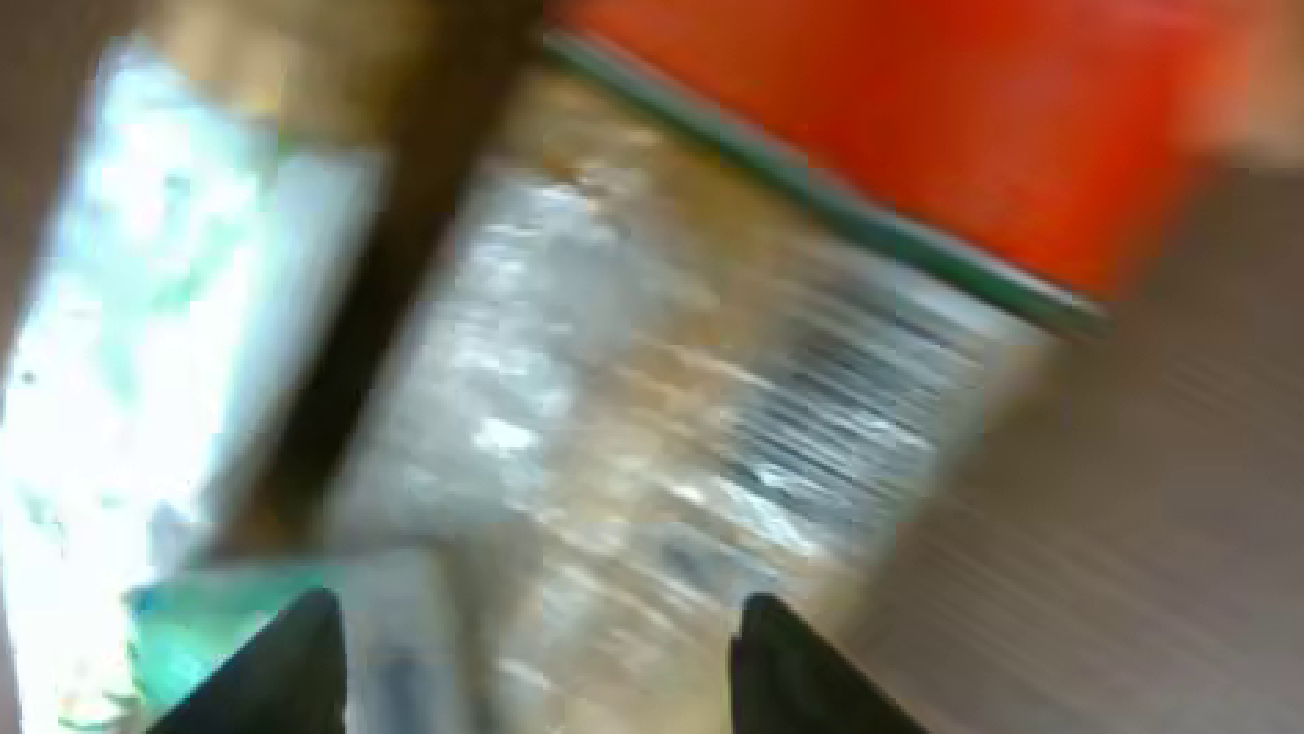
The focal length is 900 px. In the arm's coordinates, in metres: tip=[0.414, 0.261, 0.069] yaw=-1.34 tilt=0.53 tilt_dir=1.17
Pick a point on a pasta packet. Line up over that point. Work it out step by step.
Pasta packet: at (765, 371)
Where the gripper would land: (663, 505)
Gap right in the image ≈ 0.013 m
Gap up in the image ≈ 0.022 m
Image right, in the arm's axes = (cos(yaw), sin(yaw)) = (cos(-1.34), sin(-1.34)) = (0.229, -0.973)
Image up, in the arm's axes = (-sin(yaw), cos(yaw)) = (0.973, 0.229)
Move = gap right · image right + gap up · image up = 0.013 · (0.229, -0.973) + 0.022 · (0.973, 0.229) = (0.024, -0.008) m
New position = tip + move = (0.414, 0.261) + (0.024, -0.008) = (0.438, 0.253) m
Length of the move = √(0.024² + (-0.008)²) = 0.025 m
Lined up to begin with (within 0.02 m)? 0.025 ≥ 0.02, so no
